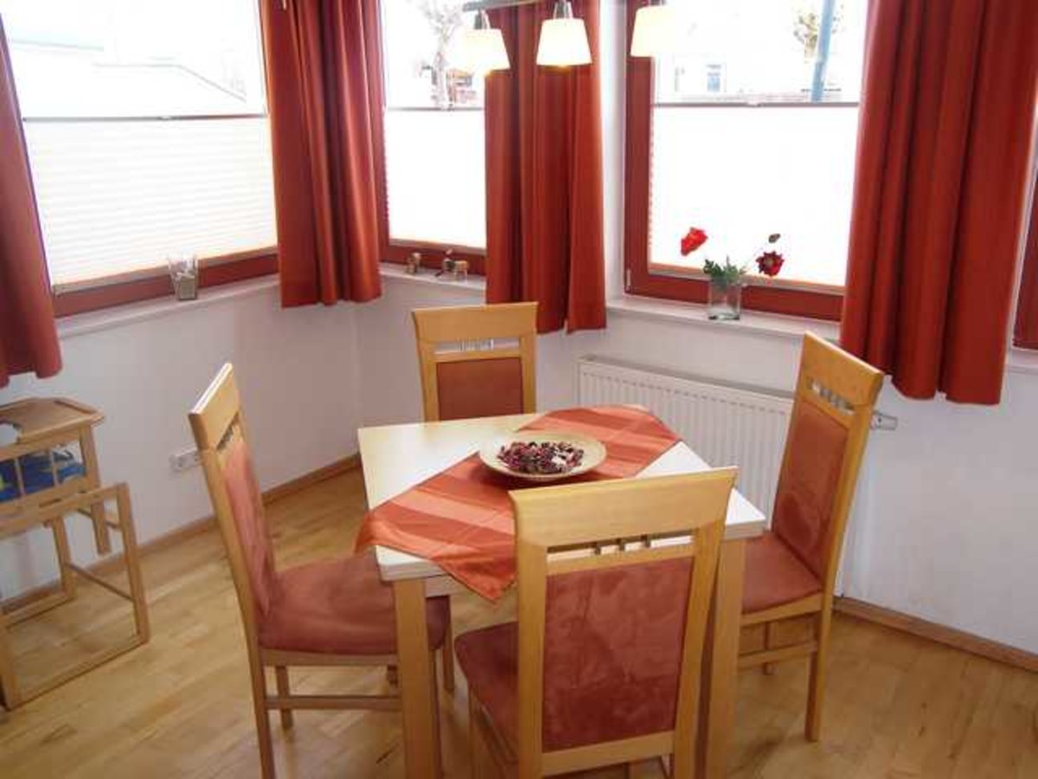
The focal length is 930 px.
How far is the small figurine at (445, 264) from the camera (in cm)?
383.7
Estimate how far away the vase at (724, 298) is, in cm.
309.8
